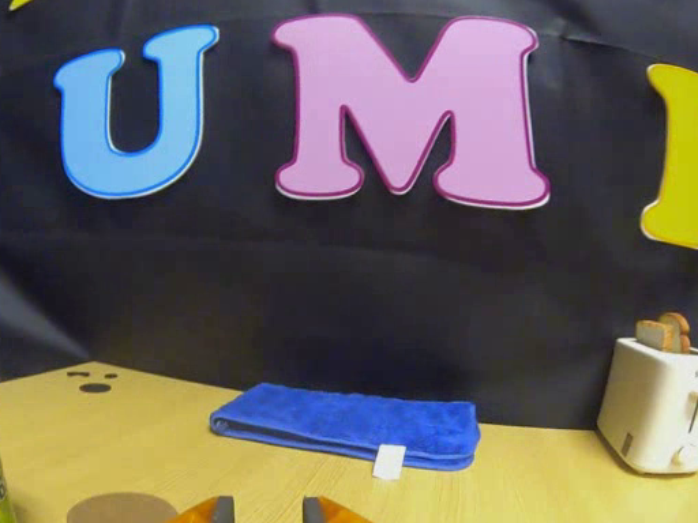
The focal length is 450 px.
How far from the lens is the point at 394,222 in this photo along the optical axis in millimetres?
635

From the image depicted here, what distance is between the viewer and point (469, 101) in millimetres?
575

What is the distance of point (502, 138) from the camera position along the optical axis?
57.4 cm

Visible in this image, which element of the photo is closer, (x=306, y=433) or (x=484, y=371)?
(x=306, y=433)

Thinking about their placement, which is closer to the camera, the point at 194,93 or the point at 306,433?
the point at 306,433

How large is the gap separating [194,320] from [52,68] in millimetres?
669

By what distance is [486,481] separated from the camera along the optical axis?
1.421 ft

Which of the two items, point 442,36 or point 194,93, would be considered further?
point 194,93

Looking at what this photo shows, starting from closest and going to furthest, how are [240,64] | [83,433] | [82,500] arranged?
[82,500] → [83,433] → [240,64]

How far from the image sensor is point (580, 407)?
2.016 ft

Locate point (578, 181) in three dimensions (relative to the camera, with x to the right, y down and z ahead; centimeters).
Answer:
(33.1, -13.7, 55.9)

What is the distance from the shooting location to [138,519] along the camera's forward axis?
0.279 meters

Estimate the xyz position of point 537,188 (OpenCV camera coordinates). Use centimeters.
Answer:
(26.9, -12.2, 57.6)

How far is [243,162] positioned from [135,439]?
489 mm

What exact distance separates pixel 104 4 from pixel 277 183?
0.582m

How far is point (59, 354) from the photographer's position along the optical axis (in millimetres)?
769

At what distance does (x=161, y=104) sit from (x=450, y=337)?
0.635m

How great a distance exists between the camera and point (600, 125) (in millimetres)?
532

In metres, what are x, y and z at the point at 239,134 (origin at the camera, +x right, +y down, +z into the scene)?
(-0.165, -0.234, 0.655)

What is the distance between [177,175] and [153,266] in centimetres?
19.1

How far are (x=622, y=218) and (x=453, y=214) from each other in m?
0.260

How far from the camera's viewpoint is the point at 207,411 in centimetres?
61.5

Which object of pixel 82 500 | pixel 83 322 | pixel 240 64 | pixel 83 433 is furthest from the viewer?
pixel 83 322
